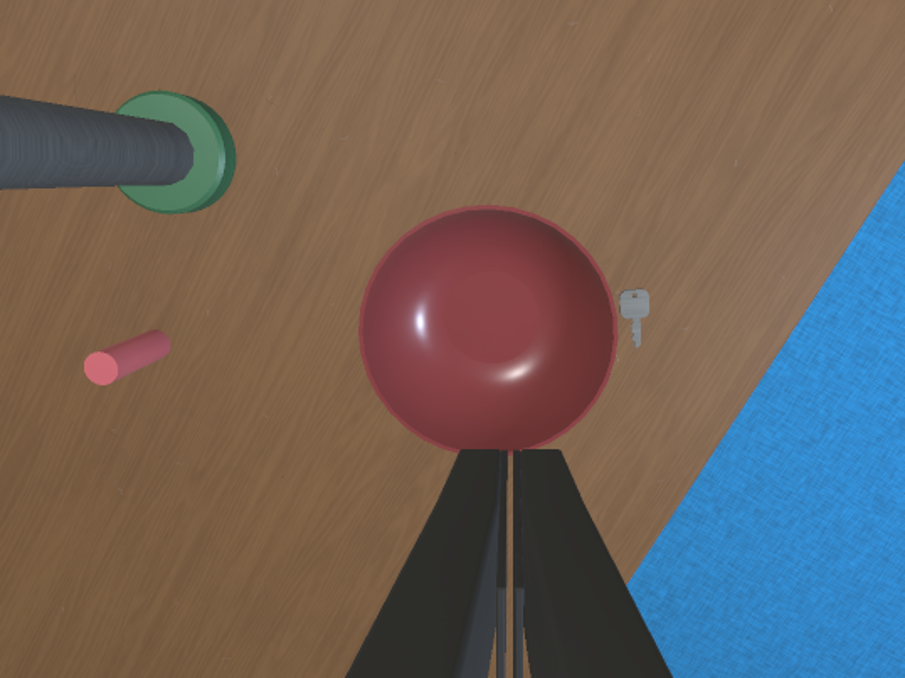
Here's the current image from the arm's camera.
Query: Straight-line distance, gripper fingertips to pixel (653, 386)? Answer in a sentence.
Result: Pixel (653, 386) lies roughly 38.7 cm from the fingertips.
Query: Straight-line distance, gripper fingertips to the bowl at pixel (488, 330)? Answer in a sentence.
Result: The bowl lies roughly 35.8 cm from the fingertips.
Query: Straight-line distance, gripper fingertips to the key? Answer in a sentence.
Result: The key lies roughly 36.7 cm from the fingertips.
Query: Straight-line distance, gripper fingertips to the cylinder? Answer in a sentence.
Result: The cylinder lies roughly 42.1 cm from the fingertips.
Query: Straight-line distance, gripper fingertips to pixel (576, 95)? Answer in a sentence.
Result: Pixel (576, 95) lies roughly 37.9 cm from the fingertips.
